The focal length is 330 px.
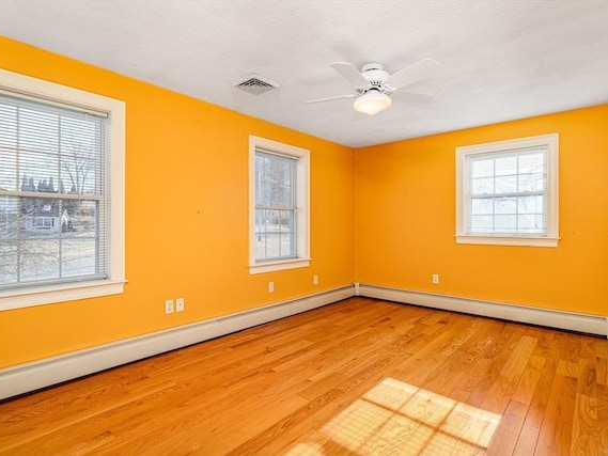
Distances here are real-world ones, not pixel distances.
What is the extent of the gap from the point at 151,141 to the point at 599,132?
4.65 m

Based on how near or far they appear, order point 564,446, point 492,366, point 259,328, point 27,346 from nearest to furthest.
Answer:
point 564,446
point 27,346
point 492,366
point 259,328

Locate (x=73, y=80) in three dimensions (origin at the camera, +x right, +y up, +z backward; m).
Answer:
(-1.80, 1.15, -2.56)

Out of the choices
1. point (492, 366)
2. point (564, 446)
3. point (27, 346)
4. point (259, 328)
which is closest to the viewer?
point (564, 446)

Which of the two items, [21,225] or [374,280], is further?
[374,280]

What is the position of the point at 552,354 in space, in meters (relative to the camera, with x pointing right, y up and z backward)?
(2.34, -1.19, -3.15)

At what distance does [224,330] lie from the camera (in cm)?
360

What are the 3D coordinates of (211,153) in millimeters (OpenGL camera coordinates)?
(-990, 796, -3507)

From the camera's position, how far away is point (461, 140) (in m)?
4.54

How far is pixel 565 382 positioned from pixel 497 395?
0.64m

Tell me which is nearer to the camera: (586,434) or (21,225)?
(586,434)

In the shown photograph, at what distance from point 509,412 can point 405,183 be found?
3454 mm

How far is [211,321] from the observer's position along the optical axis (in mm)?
3488

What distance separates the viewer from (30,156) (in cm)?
241

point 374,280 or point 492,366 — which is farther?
point 374,280

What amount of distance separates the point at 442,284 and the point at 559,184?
1.85 meters

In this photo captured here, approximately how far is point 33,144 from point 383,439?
3121 millimetres

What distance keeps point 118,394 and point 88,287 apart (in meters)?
0.86

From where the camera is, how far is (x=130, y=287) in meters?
2.88

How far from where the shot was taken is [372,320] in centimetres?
420

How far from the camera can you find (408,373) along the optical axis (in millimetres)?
2757

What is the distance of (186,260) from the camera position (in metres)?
3.30

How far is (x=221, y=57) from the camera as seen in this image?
8.36ft
